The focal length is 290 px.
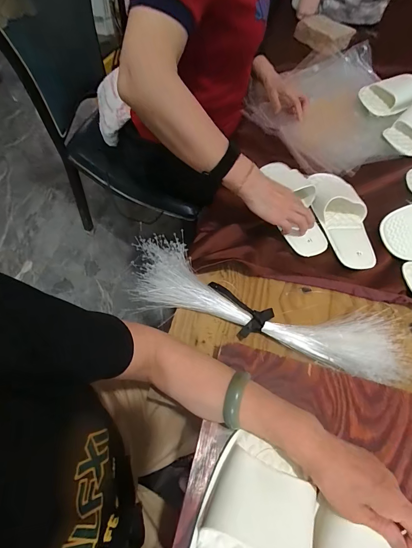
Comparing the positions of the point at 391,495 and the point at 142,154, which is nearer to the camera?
the point at 391,495

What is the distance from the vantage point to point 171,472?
519 millimetres

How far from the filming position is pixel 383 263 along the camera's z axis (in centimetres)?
57.7

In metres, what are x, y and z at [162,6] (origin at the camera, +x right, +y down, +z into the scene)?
(-0.056, -0.337, 0.378)

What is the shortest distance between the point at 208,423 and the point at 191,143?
39.0 centimetres

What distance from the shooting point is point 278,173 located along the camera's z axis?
0.647m

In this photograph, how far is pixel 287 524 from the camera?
0.904 feet

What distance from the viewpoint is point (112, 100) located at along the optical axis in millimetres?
702

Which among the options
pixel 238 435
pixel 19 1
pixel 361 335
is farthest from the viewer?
pixel 19 1

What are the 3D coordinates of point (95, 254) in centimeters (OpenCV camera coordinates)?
(-47.8, -7.9, 123.7)

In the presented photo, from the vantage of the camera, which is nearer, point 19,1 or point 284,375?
point 284,375

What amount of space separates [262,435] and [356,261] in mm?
386

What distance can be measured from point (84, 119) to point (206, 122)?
781mm

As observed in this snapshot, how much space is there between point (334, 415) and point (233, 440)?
13.9 cm

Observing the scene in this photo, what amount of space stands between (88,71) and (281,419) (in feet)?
3.500

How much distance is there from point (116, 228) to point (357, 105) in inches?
36.93

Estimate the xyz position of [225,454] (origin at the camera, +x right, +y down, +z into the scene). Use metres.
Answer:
(0.022, 0.214, 0.342)

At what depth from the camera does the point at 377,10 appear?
3.684 feet

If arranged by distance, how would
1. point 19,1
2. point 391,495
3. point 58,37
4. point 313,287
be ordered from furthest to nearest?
point 58,37, point 19,1, point 313,287, point 391,495

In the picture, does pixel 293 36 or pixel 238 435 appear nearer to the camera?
pixel 238 435

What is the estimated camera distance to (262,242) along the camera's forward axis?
1.848 feet

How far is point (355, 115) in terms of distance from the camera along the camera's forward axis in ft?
2.618

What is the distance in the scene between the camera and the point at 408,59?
102.8 cm
